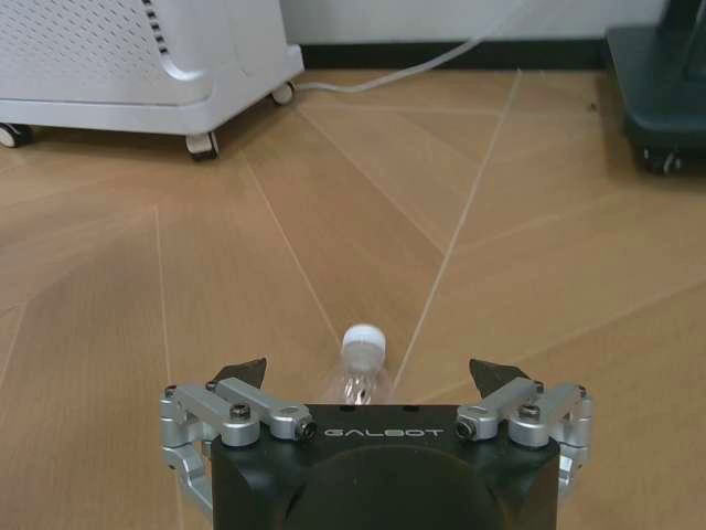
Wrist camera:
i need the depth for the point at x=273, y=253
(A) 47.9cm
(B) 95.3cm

A

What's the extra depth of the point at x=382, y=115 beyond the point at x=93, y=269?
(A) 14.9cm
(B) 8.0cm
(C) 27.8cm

C

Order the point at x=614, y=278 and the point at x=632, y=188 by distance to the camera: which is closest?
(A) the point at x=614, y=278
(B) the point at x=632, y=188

A

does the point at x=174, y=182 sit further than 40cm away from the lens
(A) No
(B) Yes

B

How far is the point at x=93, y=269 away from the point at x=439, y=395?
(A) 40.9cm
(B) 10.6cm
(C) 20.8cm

A

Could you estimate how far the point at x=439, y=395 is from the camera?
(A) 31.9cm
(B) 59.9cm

A

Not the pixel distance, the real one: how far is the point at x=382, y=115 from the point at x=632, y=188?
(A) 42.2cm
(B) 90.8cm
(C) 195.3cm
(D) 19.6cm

A

